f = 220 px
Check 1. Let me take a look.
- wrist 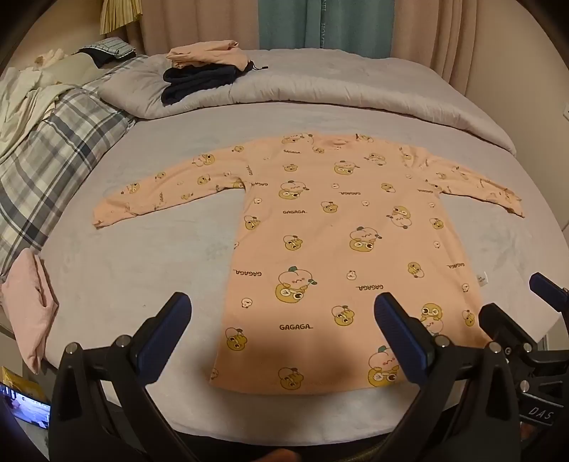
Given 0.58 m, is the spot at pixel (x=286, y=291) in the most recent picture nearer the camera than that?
Yes.
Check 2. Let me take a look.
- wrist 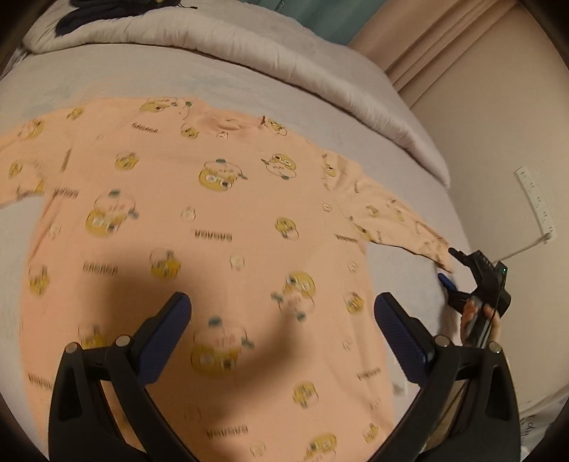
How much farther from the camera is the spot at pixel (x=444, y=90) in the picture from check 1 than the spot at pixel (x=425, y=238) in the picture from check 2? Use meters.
0.285 m.
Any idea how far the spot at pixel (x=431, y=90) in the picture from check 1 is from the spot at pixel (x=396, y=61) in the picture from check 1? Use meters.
0.458 m.
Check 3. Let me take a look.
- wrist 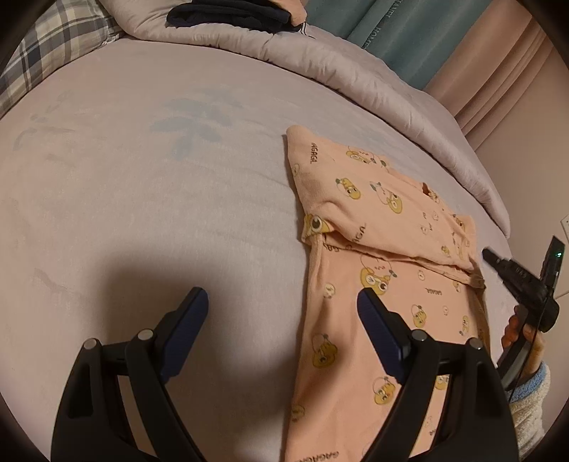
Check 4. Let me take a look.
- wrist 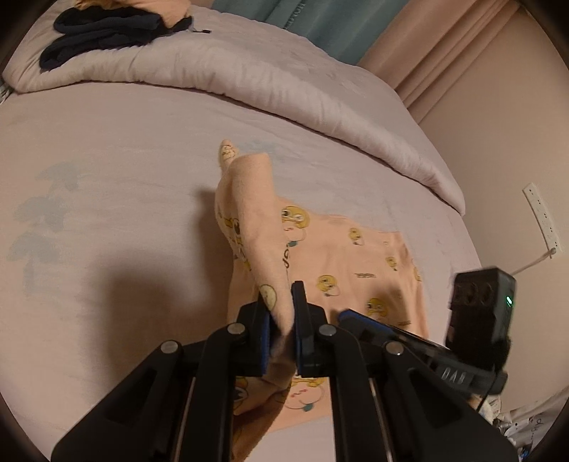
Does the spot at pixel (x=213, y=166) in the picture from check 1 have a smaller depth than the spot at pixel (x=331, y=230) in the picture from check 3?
No.
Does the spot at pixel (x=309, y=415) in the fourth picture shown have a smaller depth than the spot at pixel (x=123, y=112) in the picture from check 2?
Yes.
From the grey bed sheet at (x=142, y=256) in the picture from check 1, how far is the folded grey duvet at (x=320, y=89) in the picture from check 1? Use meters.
0.614 m.
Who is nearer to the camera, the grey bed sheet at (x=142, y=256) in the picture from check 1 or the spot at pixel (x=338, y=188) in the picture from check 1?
The grey bed sheet at (x=142, y=256) in the picture from check 1.
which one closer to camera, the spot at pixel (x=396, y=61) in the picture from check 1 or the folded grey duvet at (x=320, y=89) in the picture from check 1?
The folded grey duvet at (x=320, y=89) in the picture from check 1.
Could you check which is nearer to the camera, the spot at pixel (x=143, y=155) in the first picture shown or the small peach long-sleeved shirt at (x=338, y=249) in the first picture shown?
The small peach long-sleeved shirt at (x=338, y=249) in the first picture shown.
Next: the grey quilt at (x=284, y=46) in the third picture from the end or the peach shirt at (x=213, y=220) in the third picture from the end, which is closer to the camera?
The peach shirt.
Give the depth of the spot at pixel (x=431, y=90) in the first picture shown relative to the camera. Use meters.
0.631 m.
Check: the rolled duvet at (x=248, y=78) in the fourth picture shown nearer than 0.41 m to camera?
Yes.
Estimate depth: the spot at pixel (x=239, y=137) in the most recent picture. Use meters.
0.289 m.
